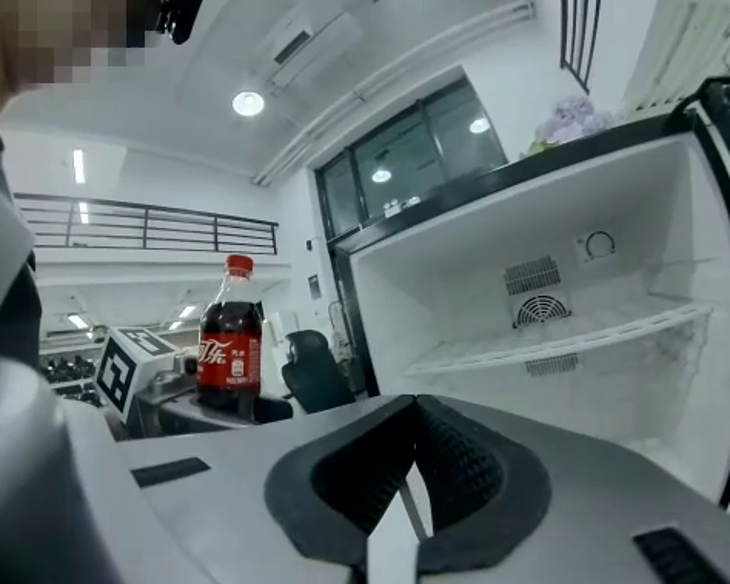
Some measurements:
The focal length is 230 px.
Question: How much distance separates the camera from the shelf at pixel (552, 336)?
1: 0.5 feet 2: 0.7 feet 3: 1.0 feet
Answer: 2

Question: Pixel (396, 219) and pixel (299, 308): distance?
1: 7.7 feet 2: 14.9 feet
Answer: 2

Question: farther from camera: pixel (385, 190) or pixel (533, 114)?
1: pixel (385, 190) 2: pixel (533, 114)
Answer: 1

